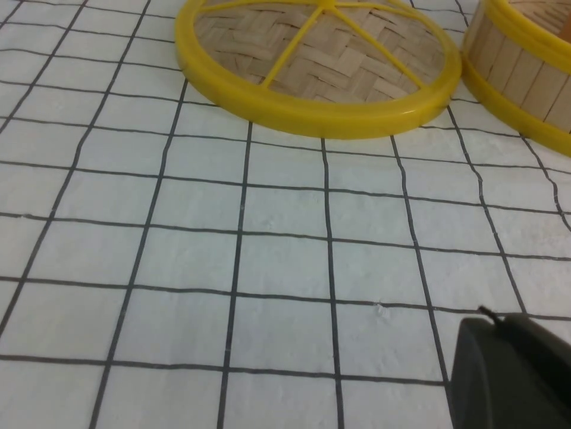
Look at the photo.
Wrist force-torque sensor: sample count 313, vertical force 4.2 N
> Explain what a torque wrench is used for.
A torque wrench is used to tighten a nut or bolt to a specific torque.
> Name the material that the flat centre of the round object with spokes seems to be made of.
Woven bamboo or cane strips
> Which has the lower depth value, pixel column 285, row 37 or pixel column 363, row 274?
pixel column 363, row 274
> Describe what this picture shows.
A round woven item with a yellow rim and spokes lies beside a similar yellow-trimmed woven container on a white surface with a black grid, with a dark object at the lower right.
> The white cloth seen at column 188, row 249 to pixel column 510, row 299, how far, in cm? Leave out the unit.
16.6
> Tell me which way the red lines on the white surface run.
The lines on the white surface are black rather than red, and they cross in two directions to form a grid.
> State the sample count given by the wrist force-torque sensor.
313 samples
